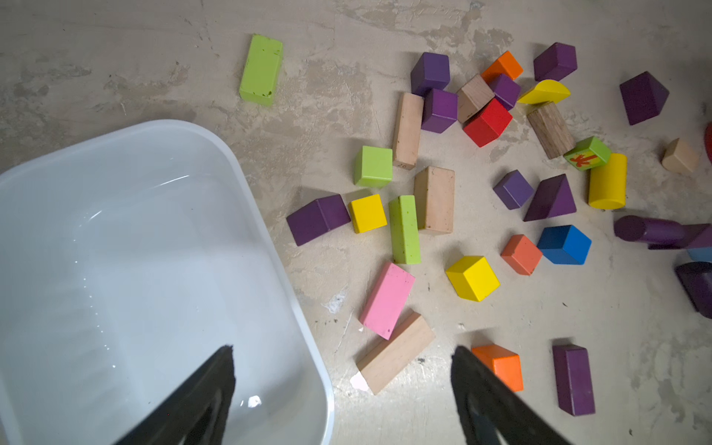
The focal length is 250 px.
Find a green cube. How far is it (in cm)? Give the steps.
Location: (258, 85)
Edges: (254, 102), (269, 38)
Span in the image = sqrt((269 - 254)^2 + (102 - 38)^2) = 66 px
Actual span: about 6.2 cm
Depth = focal length * actual span / span in the image = 250 * 6.2 / 66 = 23.5 cm
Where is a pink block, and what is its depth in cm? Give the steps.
Location: (394, 284)
Edges: (370, 293), (402, 307)
Span in the image = sqrt((402 - 370)^2 + (307 - 293)^2) = 35 px
Actual span: about 3.2 cm
Depth = focal length * actual span / span in the image = 250 * 3.2 / 35 = 22.9 cm
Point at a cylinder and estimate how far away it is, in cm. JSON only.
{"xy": [606, 186], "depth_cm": 28.8}
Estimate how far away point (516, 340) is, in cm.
26.2
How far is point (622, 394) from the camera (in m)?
0.28
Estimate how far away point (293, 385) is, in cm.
21.7
